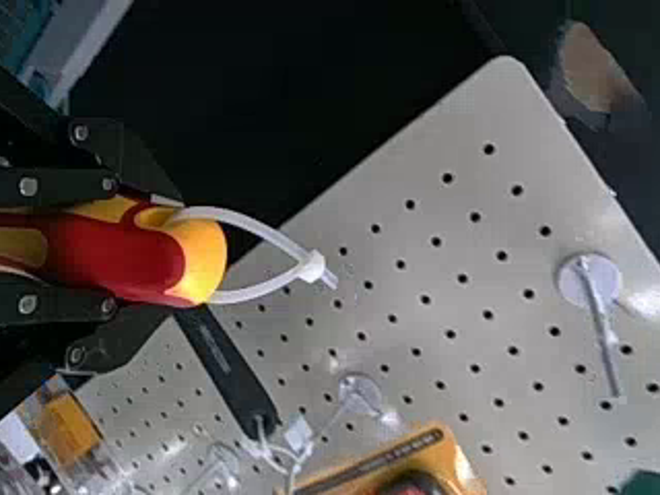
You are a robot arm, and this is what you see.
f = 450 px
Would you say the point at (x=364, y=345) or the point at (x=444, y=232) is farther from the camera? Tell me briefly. My answer is the point at (x=364, y=345).
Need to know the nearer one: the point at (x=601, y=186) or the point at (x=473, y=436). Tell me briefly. The point at (x=601, y=186) is closer.
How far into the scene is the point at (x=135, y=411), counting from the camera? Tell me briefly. About 45.2cm.
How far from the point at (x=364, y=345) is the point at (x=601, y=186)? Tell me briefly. Somewhere around 18.5cm.
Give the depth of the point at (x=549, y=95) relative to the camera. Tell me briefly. Approximately 25.7cm.
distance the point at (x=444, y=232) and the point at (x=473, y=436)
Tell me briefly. I'd say 15.0cm.
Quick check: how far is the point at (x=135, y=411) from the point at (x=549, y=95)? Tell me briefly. Straight line: 45.3cm.
